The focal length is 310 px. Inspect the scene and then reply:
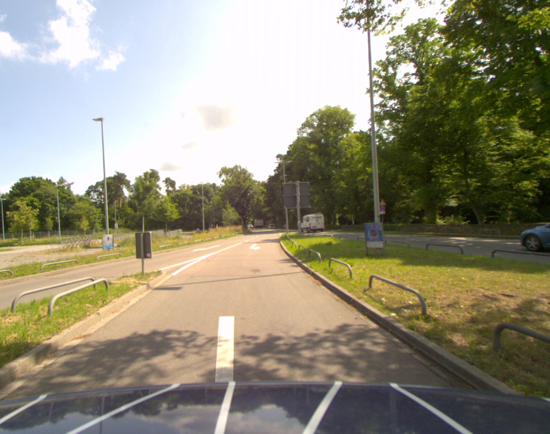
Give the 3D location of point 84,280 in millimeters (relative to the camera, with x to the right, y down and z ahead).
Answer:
(-6454, 2122, 9752)

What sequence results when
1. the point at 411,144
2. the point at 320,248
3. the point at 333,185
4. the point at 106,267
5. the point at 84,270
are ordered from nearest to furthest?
the point at 84,270
the point at 106,267
the point at 320,248
the point at 411,144
the point at 333,185

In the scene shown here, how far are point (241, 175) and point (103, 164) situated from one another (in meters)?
45.6

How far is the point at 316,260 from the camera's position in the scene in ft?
40.1

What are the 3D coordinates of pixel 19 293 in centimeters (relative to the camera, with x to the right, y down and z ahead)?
(-719, 215, 787)

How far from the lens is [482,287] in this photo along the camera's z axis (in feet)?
22.5

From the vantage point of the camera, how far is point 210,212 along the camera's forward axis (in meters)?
71.1

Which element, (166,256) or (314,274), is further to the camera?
(166,256)

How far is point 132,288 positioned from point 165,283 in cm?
134

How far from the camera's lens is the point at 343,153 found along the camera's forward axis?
189ft

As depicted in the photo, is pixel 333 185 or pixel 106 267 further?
pixel 333 185

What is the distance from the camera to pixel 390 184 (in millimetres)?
40583

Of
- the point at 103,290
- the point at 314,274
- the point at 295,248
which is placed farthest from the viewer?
the point at 295,248

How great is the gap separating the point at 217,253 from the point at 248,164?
49.2 metres

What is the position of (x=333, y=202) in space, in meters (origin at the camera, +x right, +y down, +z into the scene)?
(10.09, -2.60, 59.97)

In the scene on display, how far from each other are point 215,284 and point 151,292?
5.98ft

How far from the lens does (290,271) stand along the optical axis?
10853 millimetres

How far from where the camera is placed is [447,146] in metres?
27.1

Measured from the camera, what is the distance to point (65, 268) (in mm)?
12155

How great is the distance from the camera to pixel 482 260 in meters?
11.0

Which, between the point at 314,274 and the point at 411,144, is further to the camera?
the point at 411,144

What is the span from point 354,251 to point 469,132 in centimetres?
1802

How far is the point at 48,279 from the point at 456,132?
2829cm
